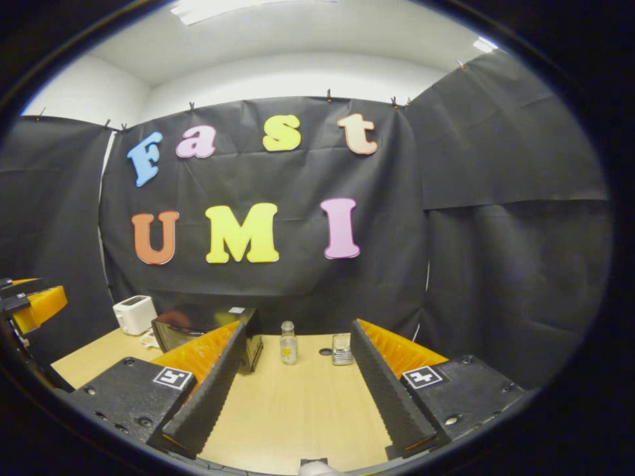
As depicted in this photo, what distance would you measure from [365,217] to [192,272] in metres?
0.89

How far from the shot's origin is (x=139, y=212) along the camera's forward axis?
87.4 centimetres

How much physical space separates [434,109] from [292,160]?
0.79 metres

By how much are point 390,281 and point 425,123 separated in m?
0.93

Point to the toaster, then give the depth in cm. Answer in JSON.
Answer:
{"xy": [134, 314], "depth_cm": 61.6}

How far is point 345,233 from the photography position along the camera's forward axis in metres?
0.96

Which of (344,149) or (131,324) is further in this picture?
(344,149)

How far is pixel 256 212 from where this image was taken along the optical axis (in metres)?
0.95

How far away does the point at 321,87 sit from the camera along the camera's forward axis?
1.01 metres

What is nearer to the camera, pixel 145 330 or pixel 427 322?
pixel 145 330

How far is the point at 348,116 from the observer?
0.99 meters

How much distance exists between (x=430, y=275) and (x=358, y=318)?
16.73 inches

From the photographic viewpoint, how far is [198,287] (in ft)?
2.97

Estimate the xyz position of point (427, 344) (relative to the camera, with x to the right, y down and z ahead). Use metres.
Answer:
(0.571, 0.588, 0.829)

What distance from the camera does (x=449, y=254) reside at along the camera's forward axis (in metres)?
0.78

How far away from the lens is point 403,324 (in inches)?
37.52

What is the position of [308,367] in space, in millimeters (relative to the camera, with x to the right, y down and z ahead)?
(-17, 499, 593)

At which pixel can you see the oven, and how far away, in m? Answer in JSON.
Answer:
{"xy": [200, 327], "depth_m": 0.535}

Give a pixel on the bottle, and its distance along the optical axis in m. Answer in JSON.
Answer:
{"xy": [288, 344], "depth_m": 0.604}

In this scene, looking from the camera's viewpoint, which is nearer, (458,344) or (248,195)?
(458,344)

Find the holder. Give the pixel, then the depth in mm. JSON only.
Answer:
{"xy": [342, 349], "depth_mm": 623}

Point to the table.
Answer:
(299, 410)
